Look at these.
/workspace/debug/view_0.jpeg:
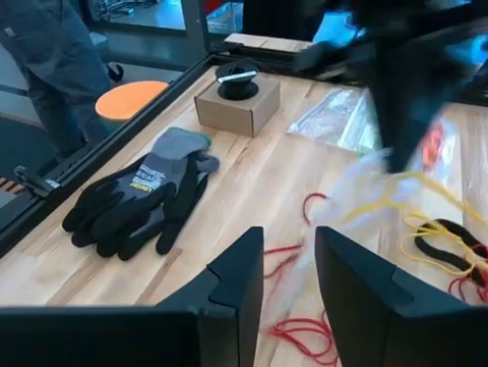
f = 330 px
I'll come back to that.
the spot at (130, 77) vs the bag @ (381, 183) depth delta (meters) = 2.072
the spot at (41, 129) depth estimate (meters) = 2.116
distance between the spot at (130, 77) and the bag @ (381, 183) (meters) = 2.443
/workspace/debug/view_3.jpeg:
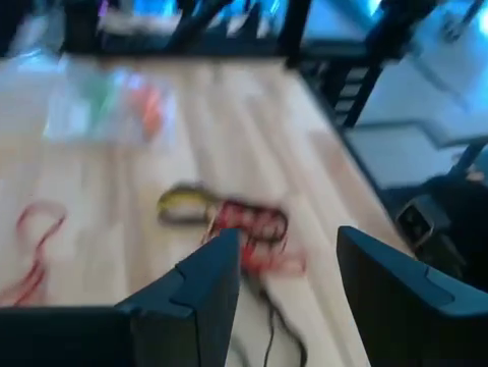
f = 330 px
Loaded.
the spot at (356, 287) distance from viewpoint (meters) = 0.088
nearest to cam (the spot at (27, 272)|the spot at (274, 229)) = spot at (27, 272)
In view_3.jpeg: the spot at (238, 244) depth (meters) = 0.093
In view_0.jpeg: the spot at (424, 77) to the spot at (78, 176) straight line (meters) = 0.443
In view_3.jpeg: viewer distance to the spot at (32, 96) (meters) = 0.474
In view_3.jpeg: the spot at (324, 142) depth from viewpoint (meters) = 0.501
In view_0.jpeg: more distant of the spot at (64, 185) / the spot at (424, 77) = spot at (64, 185)
